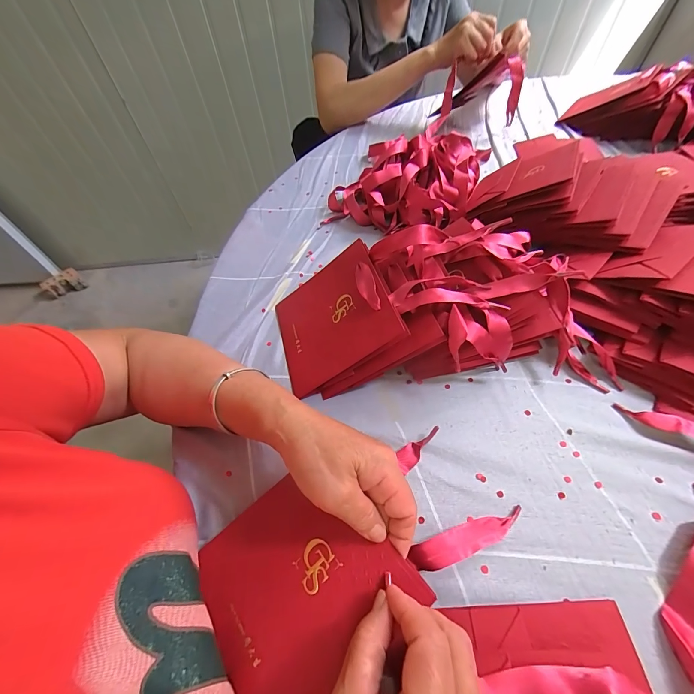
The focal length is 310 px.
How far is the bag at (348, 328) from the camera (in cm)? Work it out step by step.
Opposite edges: (284, 353), (386, 289)
True size ≈ 13.2 cm
Apparent size = √((386 − 284)² + (353 − 289)²) = 120 px
Distance = focal length × true size / apparent size = 310 × 13.2 / 120 = 34.1 cm
